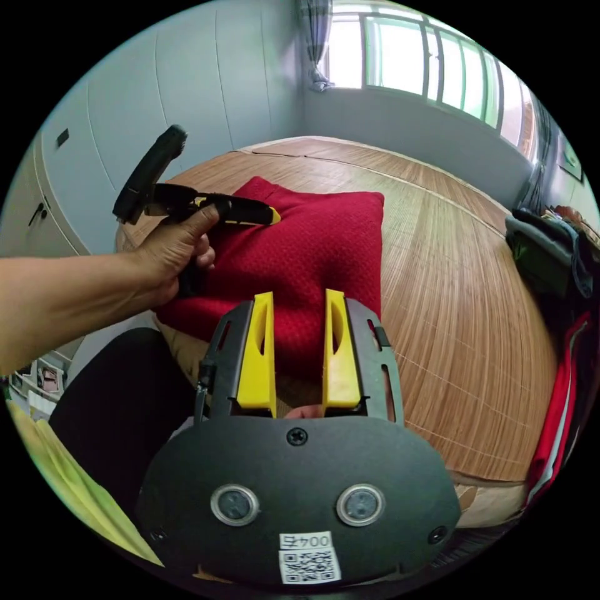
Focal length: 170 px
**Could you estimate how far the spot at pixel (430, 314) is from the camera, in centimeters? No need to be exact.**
24 centimeters

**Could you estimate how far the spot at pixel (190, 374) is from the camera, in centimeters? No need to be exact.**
23 centimeters

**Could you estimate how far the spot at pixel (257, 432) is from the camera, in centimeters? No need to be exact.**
5 centimeters

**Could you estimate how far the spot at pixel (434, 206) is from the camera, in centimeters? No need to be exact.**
45 centimeters

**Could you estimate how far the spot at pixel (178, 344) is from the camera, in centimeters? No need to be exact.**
24 centimeters

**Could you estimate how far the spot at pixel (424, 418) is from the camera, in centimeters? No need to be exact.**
16 centimeters

